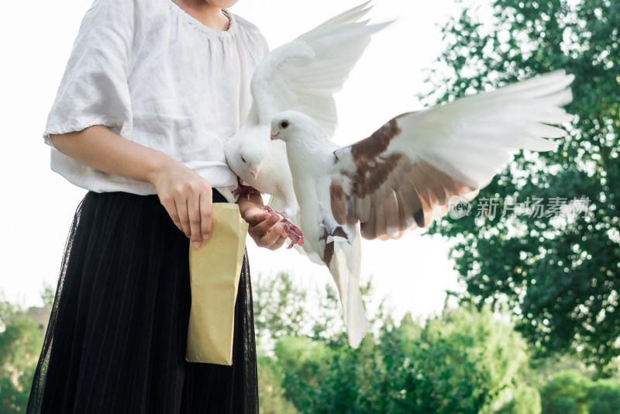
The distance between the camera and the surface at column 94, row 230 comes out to 4.4 feet.
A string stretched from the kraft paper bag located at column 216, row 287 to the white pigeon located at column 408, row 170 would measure 1.1 feet.
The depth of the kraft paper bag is 4.1 feet.
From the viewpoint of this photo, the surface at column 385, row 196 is 4.4 feet away.
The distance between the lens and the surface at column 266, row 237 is 4.7 feet.
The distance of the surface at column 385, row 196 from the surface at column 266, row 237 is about 0.7 feet.
